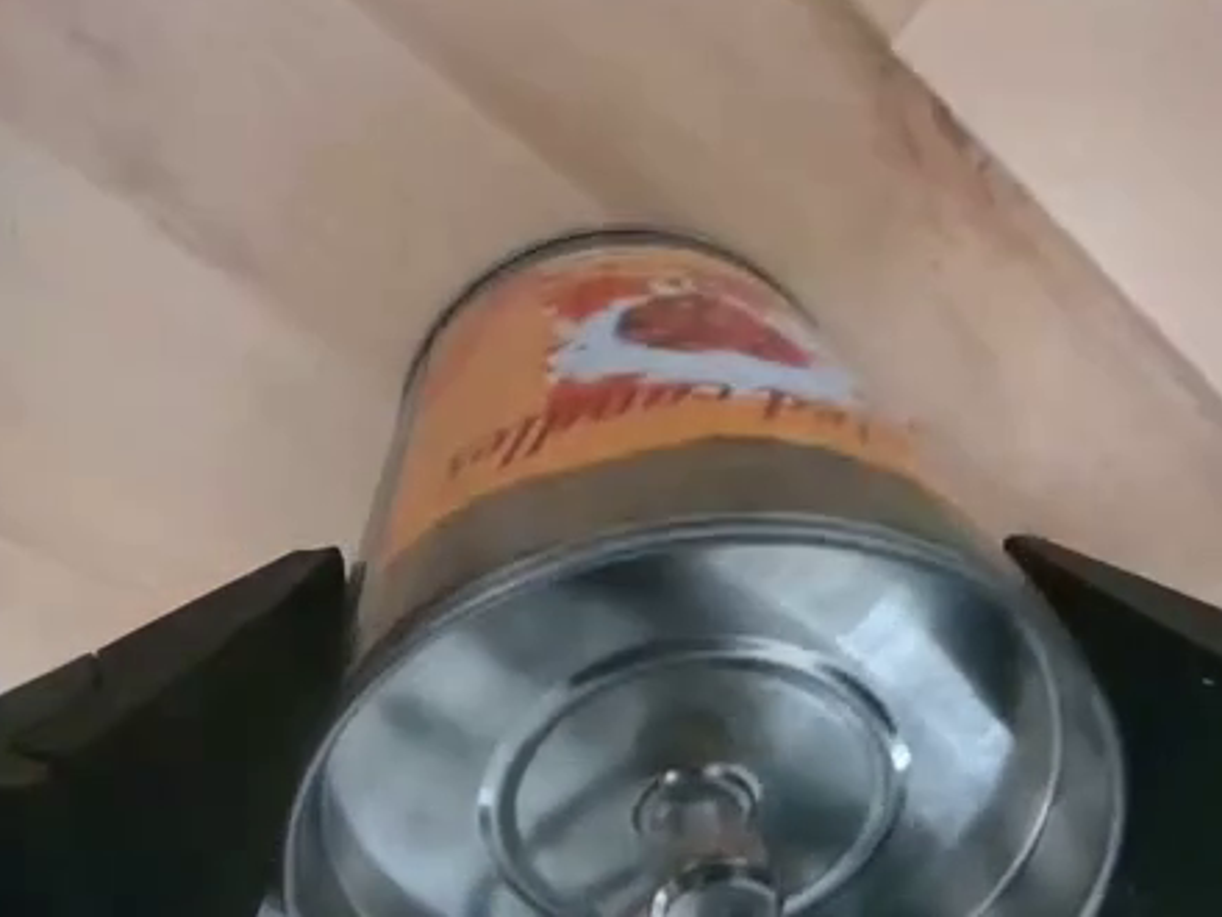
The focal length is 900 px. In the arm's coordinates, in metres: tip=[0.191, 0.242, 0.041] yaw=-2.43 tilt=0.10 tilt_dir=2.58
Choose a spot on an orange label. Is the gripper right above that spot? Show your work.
Orange label: at (631, 348)
Going straight down, the gripper lands at: (683, 574)
Offset right in the picture ~ -0.006 m
Offset up in the picture ~ 0.028 m
Picture right, in the arm's axes = (cos(yaw), sin(yaw)) = (cos(-2.43), sin(-2.43)) = (-0.757, -0.653)
Picture up, in the arm's axes = (-sin(yaw), cos(yaw)) = (0.653, -0.757)
Move = offset right * picture right + offset up * picture up = -0.006 * (-0.757, -0.653) + 0.028 * (0.653, -0.757) = (0.023, -0.017) m
Goal = tip + move = (0.191, 0.242) + (0.023, -0.017) = (0.214, 0.225) m
Distance to move = sqrt(0.023**2 + (-0.017)**2) = 0.029 m
Lined up (within 0.02 m)? 0.029 >= 0.02, so no
